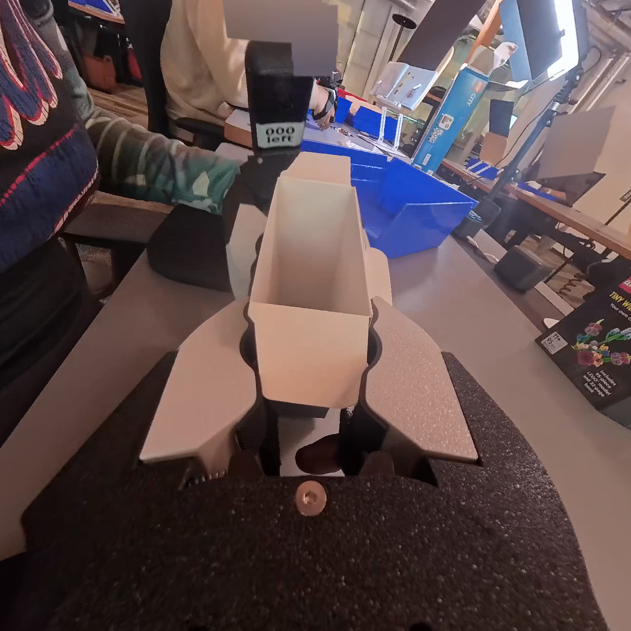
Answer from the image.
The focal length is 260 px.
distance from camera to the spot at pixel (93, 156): 21.3 centimetres.
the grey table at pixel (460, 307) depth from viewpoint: 39.7 centimetres.
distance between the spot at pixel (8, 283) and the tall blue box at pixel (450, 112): 93.2 centimetres.
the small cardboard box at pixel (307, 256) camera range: 17.8 centimetres.
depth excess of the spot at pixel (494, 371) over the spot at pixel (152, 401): 23.7 centimetres.
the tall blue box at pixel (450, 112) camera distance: 70.6 centimetres.
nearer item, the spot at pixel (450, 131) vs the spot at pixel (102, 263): The spot at pixel (450, 131).
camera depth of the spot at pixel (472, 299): 43.1 centimetres.
